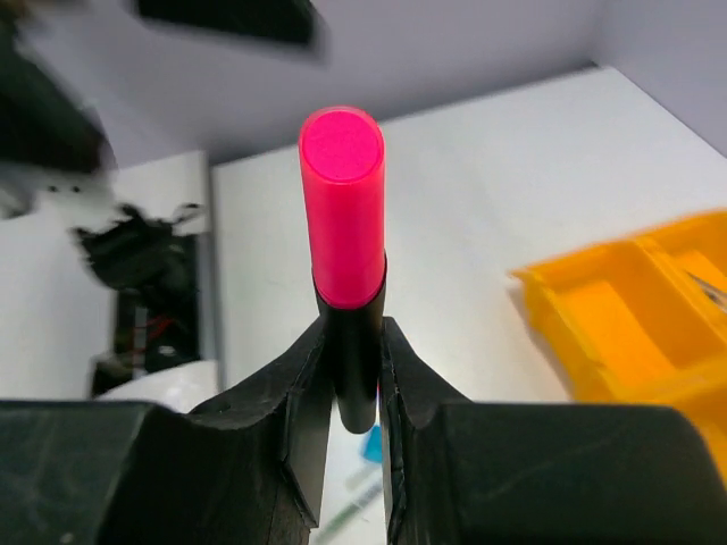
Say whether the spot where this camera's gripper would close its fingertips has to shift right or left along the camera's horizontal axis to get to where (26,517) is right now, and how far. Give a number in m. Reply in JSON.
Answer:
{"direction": "left", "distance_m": 0.017}

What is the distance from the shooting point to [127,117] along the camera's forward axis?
66.8 centimetres

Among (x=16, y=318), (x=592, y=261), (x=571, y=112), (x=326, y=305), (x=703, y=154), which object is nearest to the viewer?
(x=326, y=305)

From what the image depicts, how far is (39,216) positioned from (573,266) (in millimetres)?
767

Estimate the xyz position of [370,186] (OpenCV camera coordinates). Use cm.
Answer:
(0.0, -1.4, 7.8)

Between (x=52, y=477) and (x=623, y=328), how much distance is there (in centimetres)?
52.6

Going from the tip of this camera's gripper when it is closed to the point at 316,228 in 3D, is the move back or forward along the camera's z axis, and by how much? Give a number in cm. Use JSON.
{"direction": "back", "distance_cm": 6.2}

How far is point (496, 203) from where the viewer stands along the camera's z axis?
0.60 metres

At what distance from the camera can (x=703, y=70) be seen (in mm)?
604

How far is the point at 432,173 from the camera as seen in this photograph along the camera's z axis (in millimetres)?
652

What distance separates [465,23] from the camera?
702 mm

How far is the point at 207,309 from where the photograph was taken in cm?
54.0

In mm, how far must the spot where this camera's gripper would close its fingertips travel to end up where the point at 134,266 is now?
384

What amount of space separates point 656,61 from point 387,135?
1.393ft

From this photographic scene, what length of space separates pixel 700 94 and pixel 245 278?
0.67 m

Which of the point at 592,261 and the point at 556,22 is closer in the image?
the point at 592,261

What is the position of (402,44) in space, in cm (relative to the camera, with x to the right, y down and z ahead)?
(4.6, -35.4, 70.0)

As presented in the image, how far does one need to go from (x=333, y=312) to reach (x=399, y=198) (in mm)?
533

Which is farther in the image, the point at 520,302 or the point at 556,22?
the point at 556,22

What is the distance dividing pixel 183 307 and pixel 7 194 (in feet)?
1.28

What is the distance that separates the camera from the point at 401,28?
681 mm

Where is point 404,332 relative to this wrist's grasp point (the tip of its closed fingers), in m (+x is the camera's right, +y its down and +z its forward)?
(0.041, 0.050, 0.344)

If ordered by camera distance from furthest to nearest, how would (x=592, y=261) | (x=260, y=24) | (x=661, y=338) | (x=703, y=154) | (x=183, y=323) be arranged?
(x=703, y=154), (x=183, y=323), (x=592, y=261), (x=661, y=338), (x=260, y=24)

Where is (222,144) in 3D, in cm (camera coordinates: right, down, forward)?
(-25.3, -20.9, 74.4)

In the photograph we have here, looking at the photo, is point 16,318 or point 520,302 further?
point 16,318

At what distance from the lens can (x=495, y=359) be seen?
0.47 m

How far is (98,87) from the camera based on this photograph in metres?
0.63
